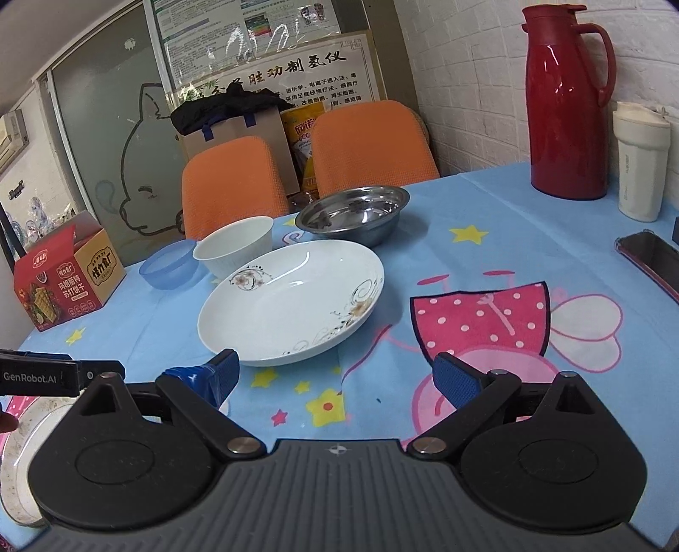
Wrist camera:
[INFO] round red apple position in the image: no round red apple in this image
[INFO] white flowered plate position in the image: [288, 301]
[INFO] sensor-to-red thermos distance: 12.0 in
